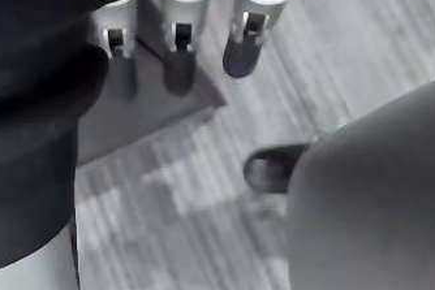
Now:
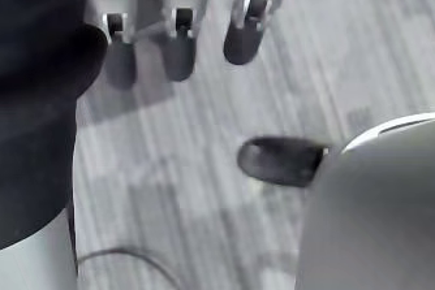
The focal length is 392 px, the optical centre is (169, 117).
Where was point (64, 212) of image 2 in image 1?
on the gripper
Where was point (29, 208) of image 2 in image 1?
on the gripper
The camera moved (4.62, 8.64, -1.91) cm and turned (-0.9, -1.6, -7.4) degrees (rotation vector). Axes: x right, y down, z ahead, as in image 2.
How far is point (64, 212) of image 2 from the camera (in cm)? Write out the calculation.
In image 1: it moves with the camera, so can't triangulate
Estimated depth ≈ 7.6 cm
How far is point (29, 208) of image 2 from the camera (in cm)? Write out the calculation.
In image 1: it moves with the camera, so can't triangulate
Estimated depth ≈ 6.6 cm
